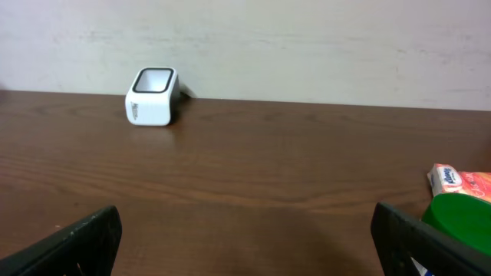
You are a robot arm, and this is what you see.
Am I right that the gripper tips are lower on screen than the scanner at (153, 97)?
Yes.

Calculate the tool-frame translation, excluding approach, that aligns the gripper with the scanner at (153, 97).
It's 17.2 cm to the left and 5.6 cm down in the gripper's frame.

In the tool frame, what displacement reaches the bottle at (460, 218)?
The TCP reaches the bottle at (460, 218) after a tool-frame translation of 18.1 cm to the right, 7.6 cm down and 8.8 cm forward.

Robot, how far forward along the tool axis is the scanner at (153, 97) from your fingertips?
38.4 cm from the fingertips.

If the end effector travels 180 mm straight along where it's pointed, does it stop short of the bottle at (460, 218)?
No

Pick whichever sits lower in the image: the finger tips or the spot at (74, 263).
In the image, the spot at (74, 263) appears lower than the finger tips.

